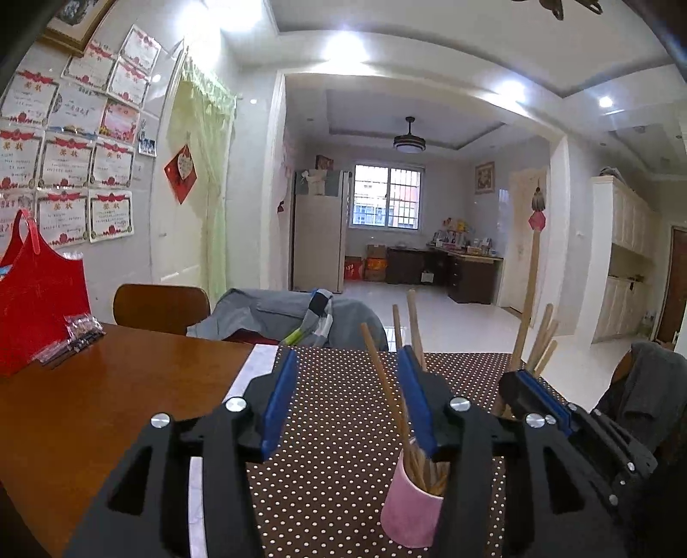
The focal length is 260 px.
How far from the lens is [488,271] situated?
10.874 ft

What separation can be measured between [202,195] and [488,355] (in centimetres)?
199.7

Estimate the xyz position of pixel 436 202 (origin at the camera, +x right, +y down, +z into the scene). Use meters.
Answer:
(1.648, -1.527, 4.393)

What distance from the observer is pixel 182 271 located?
1.53m

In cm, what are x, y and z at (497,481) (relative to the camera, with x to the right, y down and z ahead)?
(18.3, 23.4, 21.1)

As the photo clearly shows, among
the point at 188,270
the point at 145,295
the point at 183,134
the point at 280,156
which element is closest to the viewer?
the point at 145,295

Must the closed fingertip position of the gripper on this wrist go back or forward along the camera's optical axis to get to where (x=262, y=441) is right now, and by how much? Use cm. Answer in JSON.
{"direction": "back", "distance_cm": 6.7}

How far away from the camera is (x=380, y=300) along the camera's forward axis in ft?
11.28

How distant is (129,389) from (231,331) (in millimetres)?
304

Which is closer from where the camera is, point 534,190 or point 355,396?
point 355,396

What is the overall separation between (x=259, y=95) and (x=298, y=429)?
2397 mm

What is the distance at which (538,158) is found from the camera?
238.9 centimetres

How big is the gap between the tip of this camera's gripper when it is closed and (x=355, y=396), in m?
0.31

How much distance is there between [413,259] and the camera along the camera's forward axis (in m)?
4.24

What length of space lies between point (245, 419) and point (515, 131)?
12.768ft

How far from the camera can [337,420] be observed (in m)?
0.34

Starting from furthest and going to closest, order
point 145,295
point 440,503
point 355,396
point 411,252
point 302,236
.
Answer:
point 411,252, point 302,236, point 145,295, point 355,396, point 440,503

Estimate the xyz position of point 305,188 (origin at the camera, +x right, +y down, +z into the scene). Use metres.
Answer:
(-0.526, -1.304, 3.303)

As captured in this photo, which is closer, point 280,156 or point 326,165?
point 280,156

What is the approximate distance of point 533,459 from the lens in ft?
0.15

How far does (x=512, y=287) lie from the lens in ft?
10.47

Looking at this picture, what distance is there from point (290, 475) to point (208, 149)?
6.359 feet

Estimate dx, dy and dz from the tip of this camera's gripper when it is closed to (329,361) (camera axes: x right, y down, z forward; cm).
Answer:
(-3.1, 11.3, 38.1)

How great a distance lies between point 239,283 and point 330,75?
6.547 feet

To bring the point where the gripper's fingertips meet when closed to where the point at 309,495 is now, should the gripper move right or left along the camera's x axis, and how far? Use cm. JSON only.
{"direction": "left", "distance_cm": 3.9}

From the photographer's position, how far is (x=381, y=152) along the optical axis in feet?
13.92

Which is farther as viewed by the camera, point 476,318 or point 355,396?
point 476,318
